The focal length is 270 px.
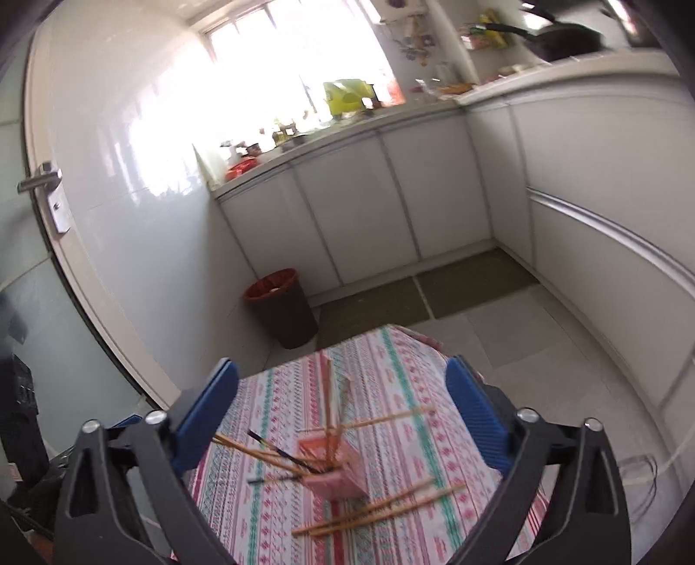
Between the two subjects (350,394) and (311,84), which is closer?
(350,394)

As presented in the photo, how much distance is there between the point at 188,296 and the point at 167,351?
0.764 feet

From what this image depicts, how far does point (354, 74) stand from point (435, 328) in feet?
5.237

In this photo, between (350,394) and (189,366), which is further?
(189,366)

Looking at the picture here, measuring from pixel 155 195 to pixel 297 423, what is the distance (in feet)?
2.837

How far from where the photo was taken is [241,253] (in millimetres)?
1259

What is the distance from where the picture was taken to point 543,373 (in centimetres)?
58.7

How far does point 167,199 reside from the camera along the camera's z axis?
0.800 metres

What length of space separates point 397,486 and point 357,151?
1.135 metres

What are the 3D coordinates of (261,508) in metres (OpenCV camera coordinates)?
(-0.141, 0.384, 0.329)

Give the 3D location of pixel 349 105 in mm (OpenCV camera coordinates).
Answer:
(34, -976, 1201)

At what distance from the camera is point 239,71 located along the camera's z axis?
4.306 feet

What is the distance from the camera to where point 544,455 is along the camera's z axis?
0.045 m

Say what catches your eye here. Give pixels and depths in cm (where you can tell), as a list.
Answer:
- pale tiled floor (560, 343): 62.8 cm
- metal door handle (41, 180)

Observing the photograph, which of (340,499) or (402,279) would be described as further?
(402,279)

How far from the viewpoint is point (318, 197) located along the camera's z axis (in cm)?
113.8

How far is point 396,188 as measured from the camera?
110.9 cm

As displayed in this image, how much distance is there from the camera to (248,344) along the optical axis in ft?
3.550
